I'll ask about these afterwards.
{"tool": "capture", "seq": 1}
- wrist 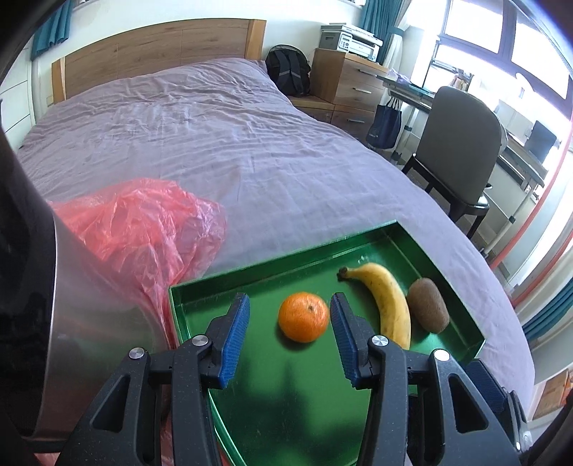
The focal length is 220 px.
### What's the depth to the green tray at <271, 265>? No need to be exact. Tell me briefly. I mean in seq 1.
Depth: 22 centimeters.

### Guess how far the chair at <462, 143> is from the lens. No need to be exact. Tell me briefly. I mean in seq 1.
The camera is 64 centimeters from the chair at <462, 143>.

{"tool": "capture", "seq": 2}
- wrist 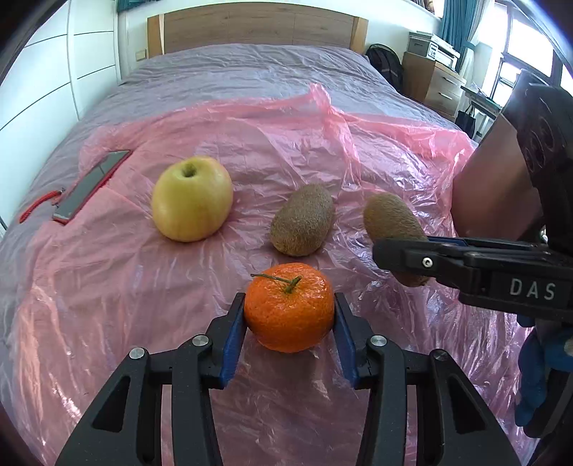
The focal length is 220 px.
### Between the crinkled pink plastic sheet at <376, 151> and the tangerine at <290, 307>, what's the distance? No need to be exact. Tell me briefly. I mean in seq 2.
Looks like 25 centimeters.

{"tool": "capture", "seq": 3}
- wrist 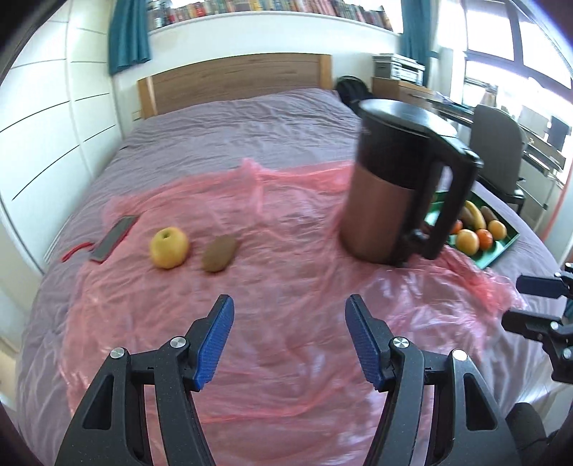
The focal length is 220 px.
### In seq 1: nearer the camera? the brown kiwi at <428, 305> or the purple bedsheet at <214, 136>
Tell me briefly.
It's the brown kiwi.

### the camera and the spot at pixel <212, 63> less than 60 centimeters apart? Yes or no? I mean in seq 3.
no

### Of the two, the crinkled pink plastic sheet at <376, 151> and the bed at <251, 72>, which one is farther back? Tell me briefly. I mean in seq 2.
The farther one is the bed.

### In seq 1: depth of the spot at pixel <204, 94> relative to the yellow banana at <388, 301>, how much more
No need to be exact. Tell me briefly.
Roughly 50 centimeters farther from the camera.

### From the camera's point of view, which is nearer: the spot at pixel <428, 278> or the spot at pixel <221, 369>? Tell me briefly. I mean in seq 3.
The closer one is the spot at pixel <221, 369>.

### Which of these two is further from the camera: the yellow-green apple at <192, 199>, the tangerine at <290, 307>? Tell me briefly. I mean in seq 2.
I'd go with the yellow-green apple.

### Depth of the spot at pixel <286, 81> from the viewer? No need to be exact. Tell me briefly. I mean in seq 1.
Somewhere near 120 centimeters.

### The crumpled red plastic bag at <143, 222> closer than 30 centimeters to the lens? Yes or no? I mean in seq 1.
yes

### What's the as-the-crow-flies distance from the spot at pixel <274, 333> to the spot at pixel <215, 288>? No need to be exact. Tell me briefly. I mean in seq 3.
I get 12 centimeters.

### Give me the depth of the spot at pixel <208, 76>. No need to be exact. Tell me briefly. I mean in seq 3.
About 124 centimeters from the camera.

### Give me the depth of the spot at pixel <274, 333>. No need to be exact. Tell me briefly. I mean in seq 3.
It's roughly 24 centimeters from the lens.

